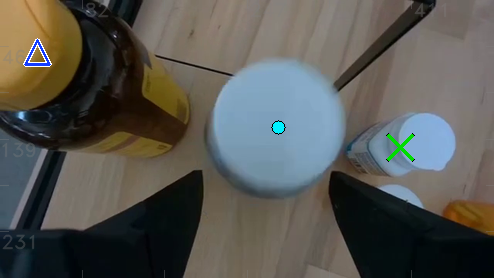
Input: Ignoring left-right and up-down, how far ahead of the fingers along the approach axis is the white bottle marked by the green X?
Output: 61 millimetres.
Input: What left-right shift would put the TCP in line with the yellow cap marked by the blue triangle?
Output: 76 millimetres to the left.
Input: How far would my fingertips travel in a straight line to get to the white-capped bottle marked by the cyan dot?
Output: 30 millimetres.
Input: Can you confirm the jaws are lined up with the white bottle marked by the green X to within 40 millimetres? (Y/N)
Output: N.
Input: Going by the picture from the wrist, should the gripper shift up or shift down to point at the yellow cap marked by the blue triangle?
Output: Up.
